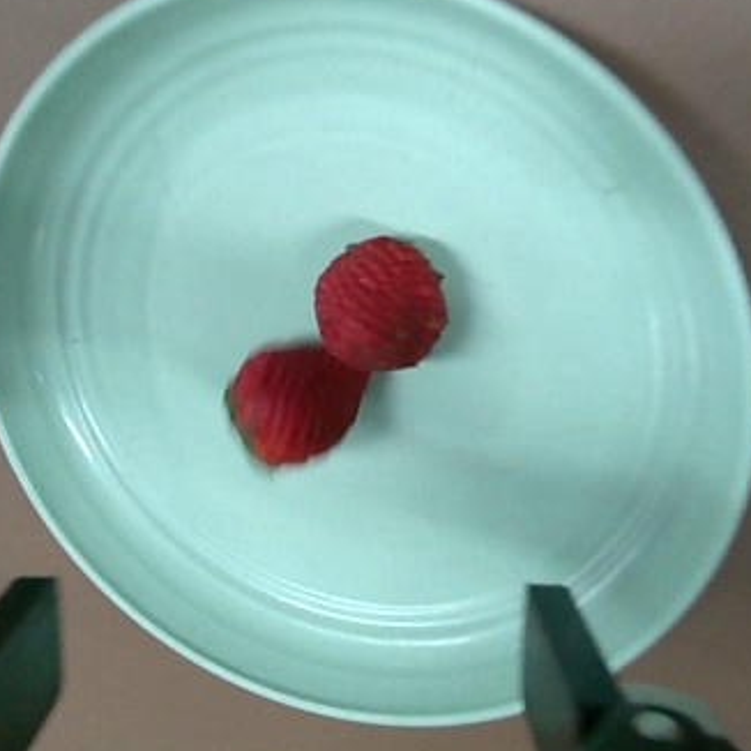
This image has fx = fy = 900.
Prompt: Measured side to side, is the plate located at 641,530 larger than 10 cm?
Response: Yes.

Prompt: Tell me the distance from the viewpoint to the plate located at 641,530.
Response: ~21.4 cm.

